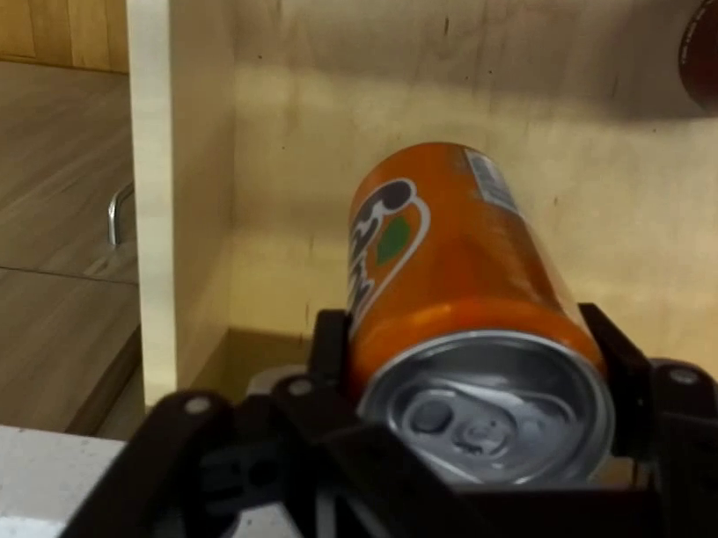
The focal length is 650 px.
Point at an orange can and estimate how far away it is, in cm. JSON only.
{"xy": [475, 358], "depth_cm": 12.7}
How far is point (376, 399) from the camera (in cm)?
13.1
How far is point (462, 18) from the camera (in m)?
0.265
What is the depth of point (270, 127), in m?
0.294
